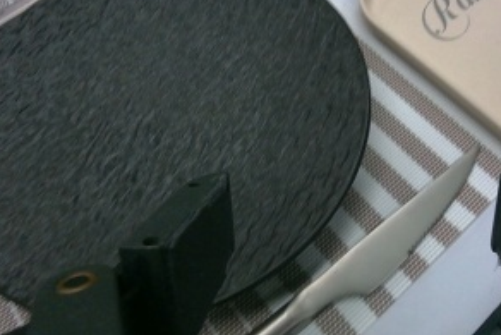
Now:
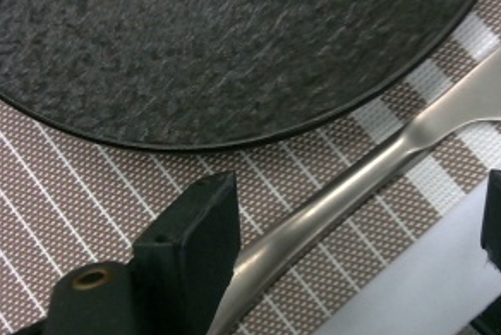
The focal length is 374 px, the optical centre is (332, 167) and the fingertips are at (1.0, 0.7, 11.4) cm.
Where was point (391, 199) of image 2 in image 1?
out of view
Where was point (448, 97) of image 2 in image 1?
[326, 275]
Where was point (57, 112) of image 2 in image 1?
[26, 293]
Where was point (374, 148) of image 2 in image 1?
[270, 317]
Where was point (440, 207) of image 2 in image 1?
out of view
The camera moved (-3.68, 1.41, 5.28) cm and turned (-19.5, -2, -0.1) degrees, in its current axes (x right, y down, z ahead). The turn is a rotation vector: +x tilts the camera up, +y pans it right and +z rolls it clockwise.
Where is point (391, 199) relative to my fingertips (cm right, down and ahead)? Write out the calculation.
Same point in image 1: out of view, so can't triangulate
Estimated depth ≈ 13.0 cm
Right of the camera = (x - centre x) · depth / focal length = (391 - 332) · 13.0 / 374 = 2.1 cm
Down from the camera = (y - centre y) · depth / focal length = (199 - 167) · 13.0 / 374 = 1.1 cm
From the fingertips = (right, down, depth) - fingertips = (2.1, 1.1, 13.0) - (1.0, 0.7, 11.4) = (1.1, 0.4, 1.6) cm
Between the fingers? maybe
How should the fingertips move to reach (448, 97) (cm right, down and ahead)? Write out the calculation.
Same point in image 1: (326, 275)
Lens distortion: small
Corrected for the turn = (326, 275) rotated by (19.5, 2, 0.1) degrees = (339, 145)
Parallax in x = 339 - 448 = -109 px
Pixels from centre = 339 - 332 = 7 px
Depth = (focal length · move right - pixels from centre · move ahead) / parallax = (374 · (-3.68) - 7 · 5.28) / (-109) = (-1376.32 - 36.96) / (-109) = -1413.28 / (-109) = 13.0 cm
Right of the camera = (x - centre x) · depth / focal length = (448 - 332) · 13.0 / 374 = 4.0 cm
Down from the camera = (y - centre y) · depth / focal length = (97 - 167) · 13.0 / 374 = -2.4 cm
From the fingertips = (right, down, depth) - fingertips = (4.0, -2.4, 13.0) - (1.0, 0.7, 11.4) = (3.0, -3.1, 1.6) cm
Between the fingers? no
